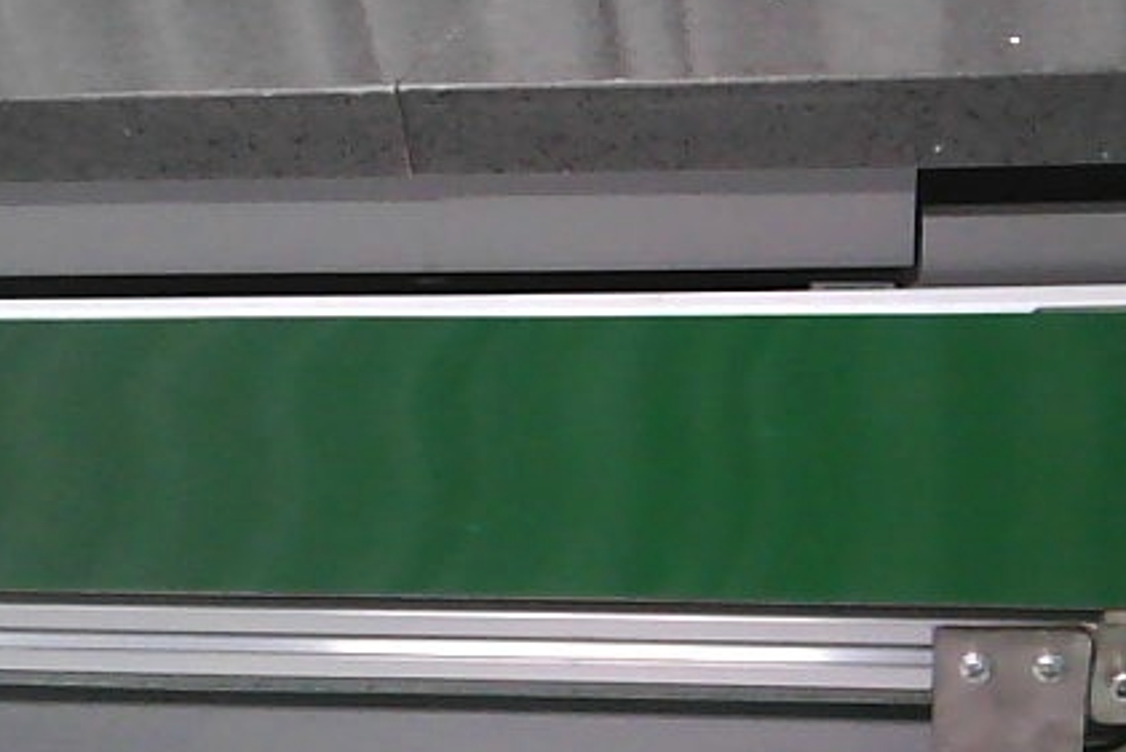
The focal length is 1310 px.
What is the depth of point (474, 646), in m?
0.304
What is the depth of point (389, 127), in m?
0.574
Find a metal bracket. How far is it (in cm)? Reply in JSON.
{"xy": [1006, 683], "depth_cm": 28.7}
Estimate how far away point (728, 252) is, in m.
0.610
